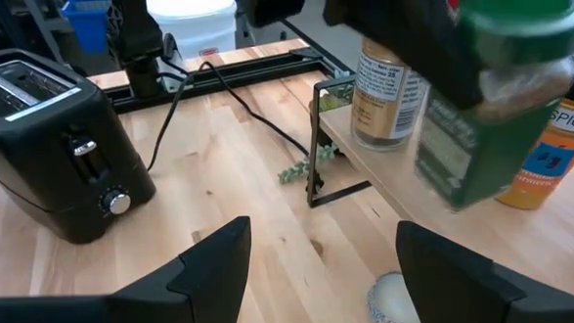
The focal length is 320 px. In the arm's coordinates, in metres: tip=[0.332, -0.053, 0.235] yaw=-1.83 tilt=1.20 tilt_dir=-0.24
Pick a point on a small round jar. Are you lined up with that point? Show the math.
Small round jar: at (392, 299)
Where the gripper would land if it went straight down: below the picture
Error right in the picture ≈ 0.075 m
Error up in the picture ≈ 0.081 m
Picture right, in the arm's axes = (cos(yaw), sin(yaw)) = (cos(-1.83), sin(-1.83)) = (-0.256, -0.967)
Picture up, in the arm's axes = (-sin(yaw), cos(yaw)) = (0.967, -0.256)
Move = error right × picture right + error up × picture up = 0.075 × (-0.256, -0.967) + 0.081 × (0.967, -0.256) = (0.059, -0.093) m
Target = tip + move = (0.332, -0.053) + (0.059, -0.093) = (0.391, -0.146) m
Distance to move = √(0.059² + (-0.093)²) = 0.110 m
Lined up (within 0.02 m)? 0.110 ≥ 0.02, so no
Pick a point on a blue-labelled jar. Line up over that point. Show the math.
Blue-labelled jar: at (387, 88)
Where the gripper would land if it went straight down: below the picture
Error right in the picture ≈ 0.059 m
Error up in the picture ≈ 0.157 m
Picture right, in the arm's axes = (cos(yaw), sin(yaw)) = (cos(-1.83), sin(-1.83)) = (-0.256, -0.967)
Picture up, in the arm's axes = (-sin(yaw), cos(yaw)) = (0.967, -0.256)
Move = error right × picture right + error up × picture up = 0.059 × (-0.256, -0.967) + 0.157 × (0.967, -0.256) = (0.137, -0.097) m
Target = tip + move = (0.332, -0.053) + (0.137, -0.097) = (0.469, -0.150) m
Distance to move = √(0.137² + (-0.097)²) = 0.168 m
Lined up already (within 0.02 m)? 0.168 ≥ 0.02, so no
